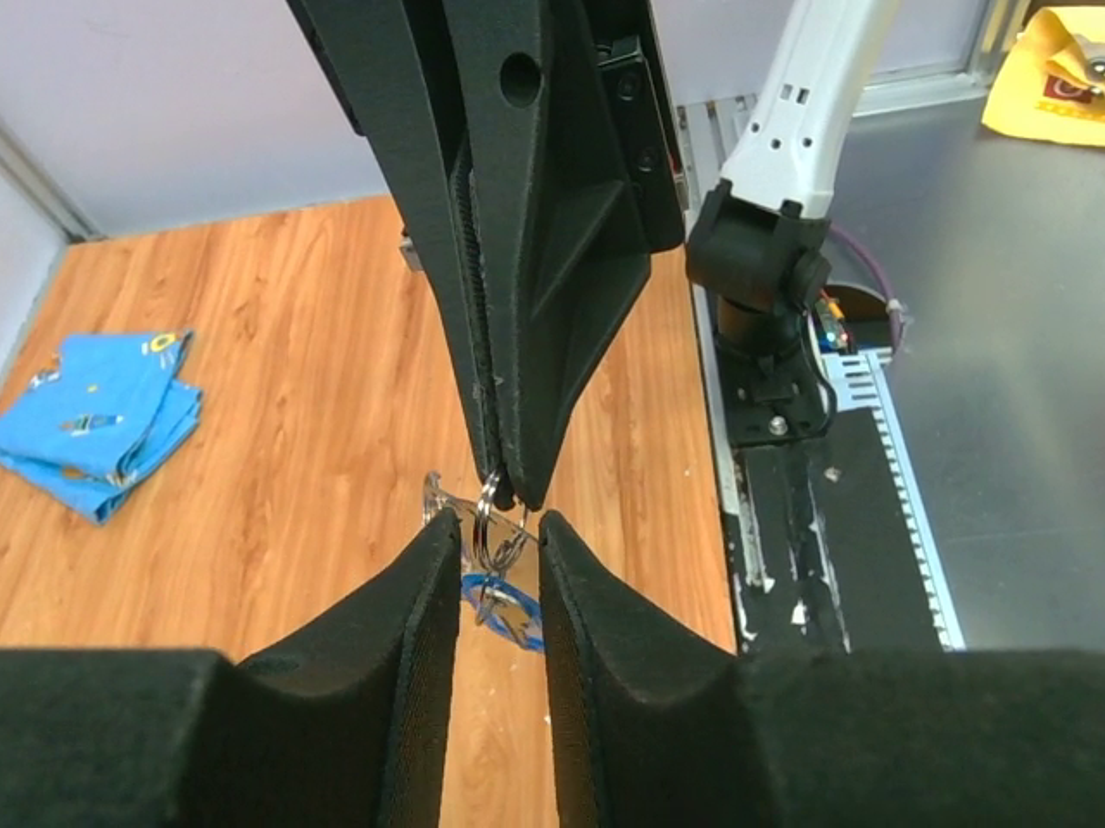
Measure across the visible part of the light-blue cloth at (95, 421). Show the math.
Physical span: about 18.9 cm
Edges: (40, 485), (176, 331)
Apparent span = sqrt((176 - 40)^2 + (485 - 331)^2) = 205 px
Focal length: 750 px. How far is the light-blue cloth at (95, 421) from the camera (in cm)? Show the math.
Depth = focal length * physical span / apparent span = 750 * 18.9 / 205 = 69.1 cm
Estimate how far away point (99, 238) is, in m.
0.931
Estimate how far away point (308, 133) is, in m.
0.809
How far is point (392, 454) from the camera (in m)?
0.619
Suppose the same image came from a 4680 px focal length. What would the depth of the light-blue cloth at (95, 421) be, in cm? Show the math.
Depth = focal length * physical span / apparent span = 4680 * 18.9 / 205 = 431.5 cm
